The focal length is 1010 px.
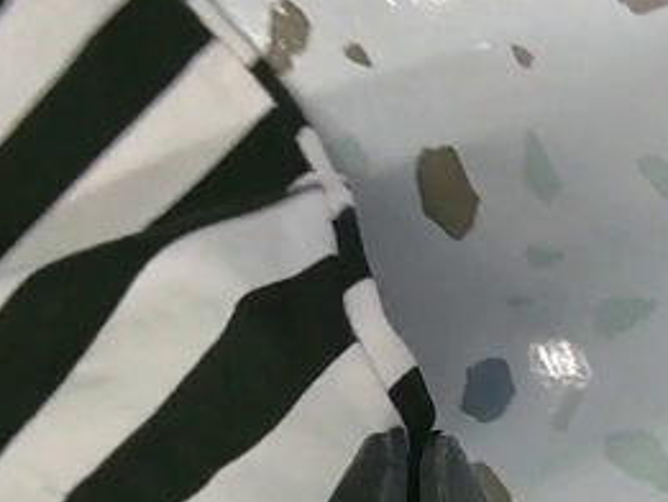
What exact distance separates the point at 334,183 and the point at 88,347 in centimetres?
7.3

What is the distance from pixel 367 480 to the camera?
0.118 m

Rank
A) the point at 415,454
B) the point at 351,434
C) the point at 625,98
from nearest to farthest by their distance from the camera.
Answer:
the point at 415,454
the point at 625,98
the point at 351,434

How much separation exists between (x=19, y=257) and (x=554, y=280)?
127 mm

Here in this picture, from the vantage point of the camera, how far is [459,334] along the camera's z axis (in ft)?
0.735

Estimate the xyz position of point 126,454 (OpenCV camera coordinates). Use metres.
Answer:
(-0.050, 0.050, 0.248)

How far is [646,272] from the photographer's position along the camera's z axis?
210 mm

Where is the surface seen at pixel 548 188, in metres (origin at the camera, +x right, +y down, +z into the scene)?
(0.046, -0.013, 0.212)

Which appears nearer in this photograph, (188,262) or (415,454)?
(415,454)

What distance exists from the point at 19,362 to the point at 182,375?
0.043 meters

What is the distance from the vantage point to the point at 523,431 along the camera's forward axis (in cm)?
22.4

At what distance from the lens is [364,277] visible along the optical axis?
0.731ft

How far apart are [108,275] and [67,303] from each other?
1.3cm

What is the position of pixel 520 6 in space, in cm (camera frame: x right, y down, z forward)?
(3.8, -4.9, 20.6)

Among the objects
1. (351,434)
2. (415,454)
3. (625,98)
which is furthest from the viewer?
(351,434)

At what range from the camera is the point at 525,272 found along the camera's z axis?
0.712 ft

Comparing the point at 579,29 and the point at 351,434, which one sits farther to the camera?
the point at 351,434

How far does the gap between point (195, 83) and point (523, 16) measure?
7.3cm

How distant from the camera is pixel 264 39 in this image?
22.3cm

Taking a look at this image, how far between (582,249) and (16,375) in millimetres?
140

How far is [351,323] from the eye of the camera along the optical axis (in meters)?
0.223

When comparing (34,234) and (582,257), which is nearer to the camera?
(582,257)

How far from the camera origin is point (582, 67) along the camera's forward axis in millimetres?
205
